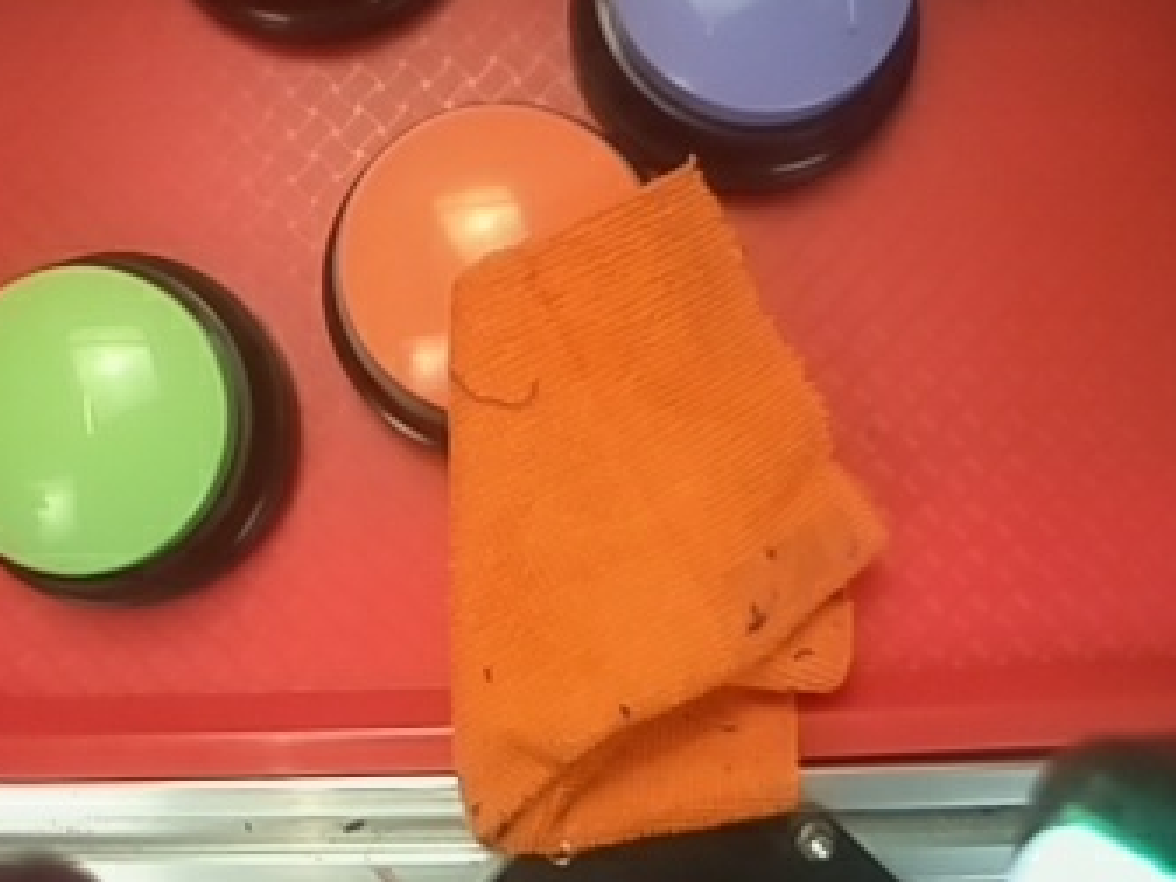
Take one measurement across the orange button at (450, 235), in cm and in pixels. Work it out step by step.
Real size ≈ 7.1 cm
Opposite edges: (351, 356), (551, 113)
Size in pixels = √((551 - 351)² + (356 - 113)²) = 315 px
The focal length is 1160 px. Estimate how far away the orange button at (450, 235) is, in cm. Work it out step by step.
Distance = focal length × real size / size in pixels = 1160 × 7.1 / 315 = 26.1 cm
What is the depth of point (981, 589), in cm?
29.0
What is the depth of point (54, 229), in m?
0.29
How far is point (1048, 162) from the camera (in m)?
0.29
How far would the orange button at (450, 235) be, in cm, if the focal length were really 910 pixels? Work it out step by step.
Distance = focal length × real size / size in pixels = 910 × 7.1 / 315 = 20.5 cm
